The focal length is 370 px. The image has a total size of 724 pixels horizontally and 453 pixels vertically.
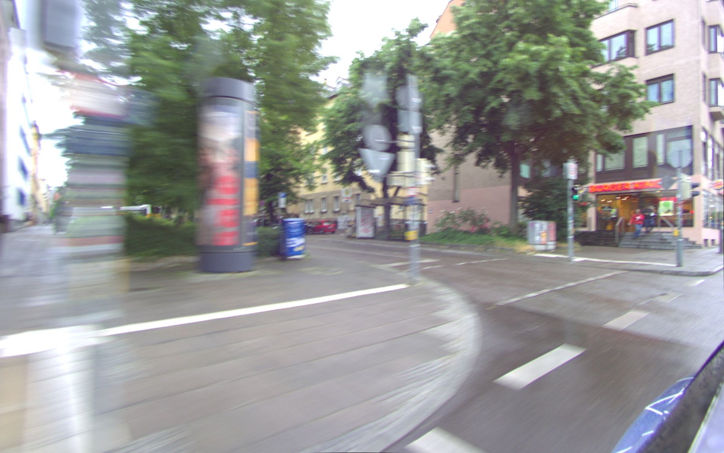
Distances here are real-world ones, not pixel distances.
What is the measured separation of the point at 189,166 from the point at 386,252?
29.2 ft

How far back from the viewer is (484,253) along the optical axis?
16.3 metres

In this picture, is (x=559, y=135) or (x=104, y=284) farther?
(x=559, y=135)

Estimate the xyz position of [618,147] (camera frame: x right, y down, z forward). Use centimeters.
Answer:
(1418, -389, 2029)

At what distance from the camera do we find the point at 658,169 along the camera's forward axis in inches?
901

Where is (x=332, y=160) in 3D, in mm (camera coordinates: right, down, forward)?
(-1732, -4235, 26603)

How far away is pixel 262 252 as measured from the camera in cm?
1302

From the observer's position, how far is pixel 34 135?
32.4 feet

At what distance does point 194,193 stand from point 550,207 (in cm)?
1637

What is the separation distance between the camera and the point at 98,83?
2.05 metres

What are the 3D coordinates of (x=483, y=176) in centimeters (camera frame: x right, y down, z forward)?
(983, -345, 2908)

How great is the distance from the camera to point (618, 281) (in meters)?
9.40

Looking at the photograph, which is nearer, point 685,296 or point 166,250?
point 685,296

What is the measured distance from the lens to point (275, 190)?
36.9 meters

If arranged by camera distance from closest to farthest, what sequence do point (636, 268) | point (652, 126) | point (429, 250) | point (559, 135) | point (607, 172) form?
point (636, 268) < point (429, 250) < point (559, 135) < point (652, 126) < point (607, 172)

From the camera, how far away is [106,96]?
2060 millimetres

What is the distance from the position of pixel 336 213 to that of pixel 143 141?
34.6m

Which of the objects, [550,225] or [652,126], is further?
[652,126]

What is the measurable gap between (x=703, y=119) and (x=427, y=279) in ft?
75.0

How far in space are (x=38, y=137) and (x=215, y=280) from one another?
6399 mm

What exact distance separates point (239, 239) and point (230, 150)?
2.21 metres

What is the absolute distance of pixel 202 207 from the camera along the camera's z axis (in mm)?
9651

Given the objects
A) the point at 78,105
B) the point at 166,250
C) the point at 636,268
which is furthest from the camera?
the point at 636,268
